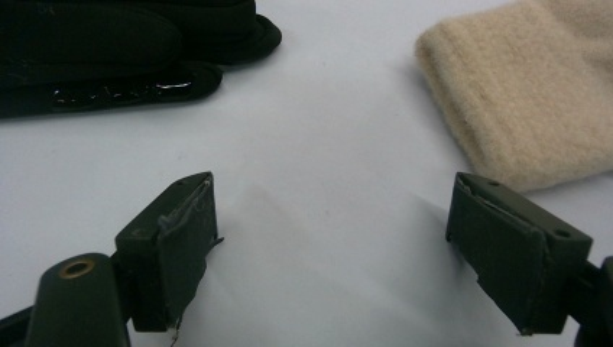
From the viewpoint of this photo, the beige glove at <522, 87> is 111 mm away.
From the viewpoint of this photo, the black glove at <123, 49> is 118 mm away.
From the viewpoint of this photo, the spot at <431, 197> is 112 mm away.
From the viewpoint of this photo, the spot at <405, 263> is 101 mm away.
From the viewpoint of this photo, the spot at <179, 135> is 123 mm away.
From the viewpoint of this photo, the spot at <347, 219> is 108 mm away.
